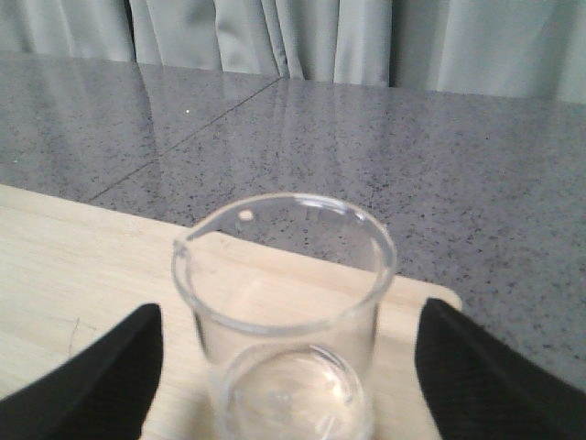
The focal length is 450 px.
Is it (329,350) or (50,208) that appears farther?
(50,208)

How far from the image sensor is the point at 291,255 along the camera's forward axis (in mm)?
197

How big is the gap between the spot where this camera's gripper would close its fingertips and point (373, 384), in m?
0.04

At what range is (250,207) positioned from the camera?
11.8cm

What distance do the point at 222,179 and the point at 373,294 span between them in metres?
0.16

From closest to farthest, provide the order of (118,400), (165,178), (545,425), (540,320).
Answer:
(545,425), (118,400), (540,320), (165,178)

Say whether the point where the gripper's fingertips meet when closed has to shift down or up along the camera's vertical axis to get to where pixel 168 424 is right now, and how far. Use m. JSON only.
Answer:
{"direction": "down", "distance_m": 0.029}

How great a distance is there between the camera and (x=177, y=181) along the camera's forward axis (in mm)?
294

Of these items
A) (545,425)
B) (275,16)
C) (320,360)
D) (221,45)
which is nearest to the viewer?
(545,425)

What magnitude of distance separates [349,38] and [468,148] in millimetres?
198

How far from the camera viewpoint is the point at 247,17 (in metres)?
0.48

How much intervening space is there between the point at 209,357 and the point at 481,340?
0.264ft

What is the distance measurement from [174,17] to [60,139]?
9.23 inches

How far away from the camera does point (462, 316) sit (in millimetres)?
104

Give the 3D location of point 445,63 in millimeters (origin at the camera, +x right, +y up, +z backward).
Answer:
(144, 141, -435)

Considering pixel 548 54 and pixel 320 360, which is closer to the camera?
pixel 320 360

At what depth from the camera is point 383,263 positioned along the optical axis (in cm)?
20.3

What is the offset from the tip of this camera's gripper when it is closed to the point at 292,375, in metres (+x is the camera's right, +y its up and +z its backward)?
(-0.002, -0.016, -0.014)

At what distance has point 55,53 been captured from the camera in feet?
2.04

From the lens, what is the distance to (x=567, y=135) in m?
0.35

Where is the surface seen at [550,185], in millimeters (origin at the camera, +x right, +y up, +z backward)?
(159, 16, -282)

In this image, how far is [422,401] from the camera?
0.437ft

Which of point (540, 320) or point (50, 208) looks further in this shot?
point (50, 208)

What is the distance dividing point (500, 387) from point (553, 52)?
0.42 m

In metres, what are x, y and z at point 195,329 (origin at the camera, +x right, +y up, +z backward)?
(-0.036, -0.042, -0.159)

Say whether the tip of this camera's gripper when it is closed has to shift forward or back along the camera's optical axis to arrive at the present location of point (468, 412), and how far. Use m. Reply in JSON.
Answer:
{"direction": "back", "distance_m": 0.027}

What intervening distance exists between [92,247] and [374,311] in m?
0.13
